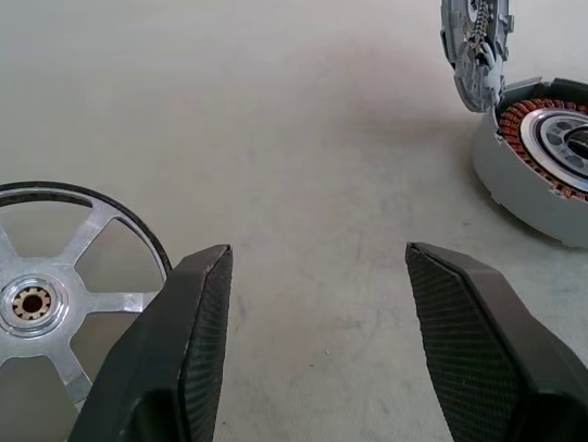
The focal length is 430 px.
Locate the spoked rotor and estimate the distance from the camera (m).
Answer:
(30, 302), 0.122 m

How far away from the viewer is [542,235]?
0.202m

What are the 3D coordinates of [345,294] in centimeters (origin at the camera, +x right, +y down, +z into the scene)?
(2.0, 2.8, 16.8)

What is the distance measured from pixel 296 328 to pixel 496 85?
0.490 ft

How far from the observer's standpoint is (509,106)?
22.9 centimetres

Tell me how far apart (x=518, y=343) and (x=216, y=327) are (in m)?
0.056

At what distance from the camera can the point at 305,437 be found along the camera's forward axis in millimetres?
137

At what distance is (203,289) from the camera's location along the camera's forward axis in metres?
0.078

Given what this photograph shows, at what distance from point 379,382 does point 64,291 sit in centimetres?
10.7

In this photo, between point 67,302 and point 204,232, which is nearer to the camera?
point 67,302

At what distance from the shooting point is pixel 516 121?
0.717 ft

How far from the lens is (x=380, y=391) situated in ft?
0.484

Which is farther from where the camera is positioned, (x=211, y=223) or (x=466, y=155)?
(x=466, y=155)

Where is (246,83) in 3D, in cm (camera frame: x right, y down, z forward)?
(-2.7, -7.6, 23.6)

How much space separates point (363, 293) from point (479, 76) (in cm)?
11.0

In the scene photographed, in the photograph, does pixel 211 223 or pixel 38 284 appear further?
pixel 211 223

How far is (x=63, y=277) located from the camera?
0.421 ft

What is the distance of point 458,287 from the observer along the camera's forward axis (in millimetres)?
80
